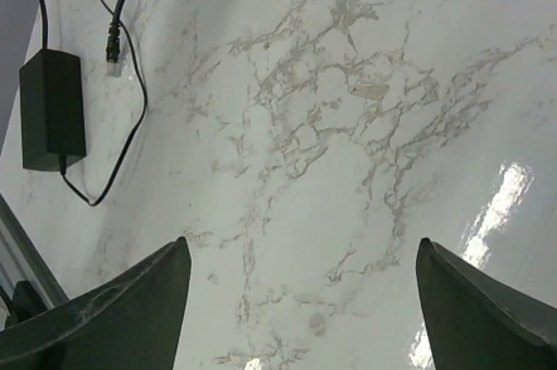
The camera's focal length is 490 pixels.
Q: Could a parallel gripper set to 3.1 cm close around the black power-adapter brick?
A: Nope
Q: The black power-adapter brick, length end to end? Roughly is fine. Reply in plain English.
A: Approximately 11 cm.
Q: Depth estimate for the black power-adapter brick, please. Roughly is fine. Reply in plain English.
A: Looks like 46 cm.
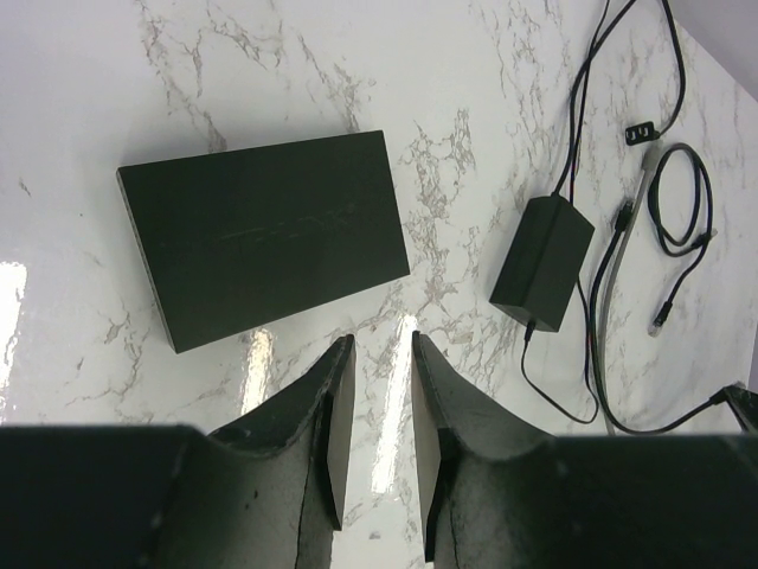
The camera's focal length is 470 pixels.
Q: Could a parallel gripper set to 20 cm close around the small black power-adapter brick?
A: Yep
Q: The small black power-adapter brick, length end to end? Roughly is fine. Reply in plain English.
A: Approximately 11 cm.
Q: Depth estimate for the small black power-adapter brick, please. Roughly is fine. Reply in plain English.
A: Looks like 38 cm.
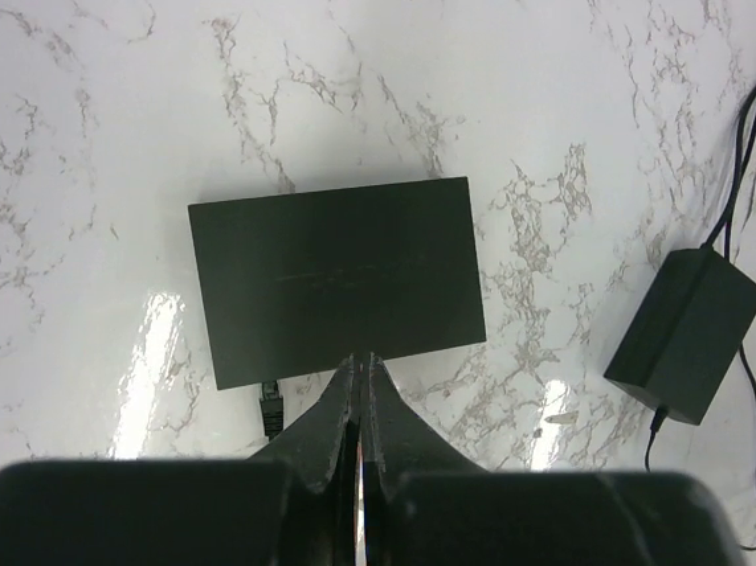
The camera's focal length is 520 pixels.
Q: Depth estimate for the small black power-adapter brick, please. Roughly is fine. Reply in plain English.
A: Looks like 33 cm.
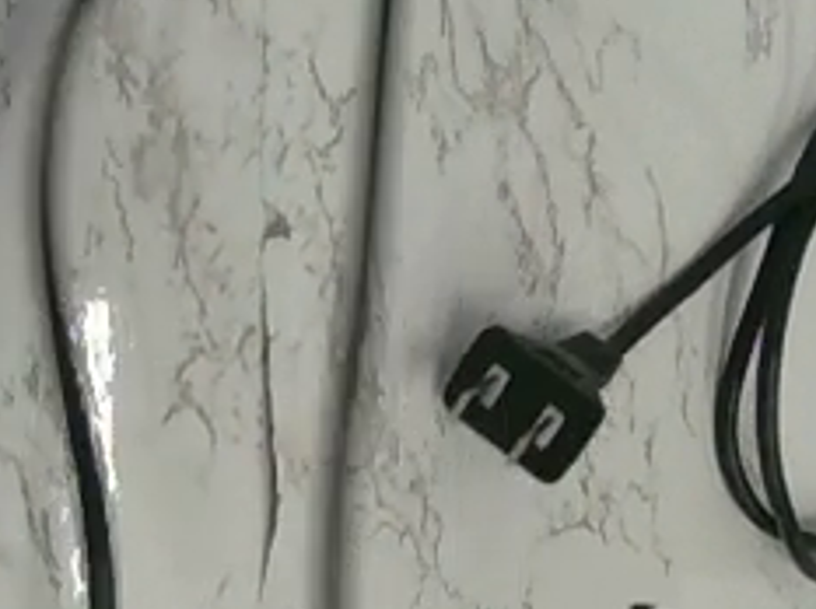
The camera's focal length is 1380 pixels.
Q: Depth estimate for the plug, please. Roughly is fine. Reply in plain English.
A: Looks like 26 cm.
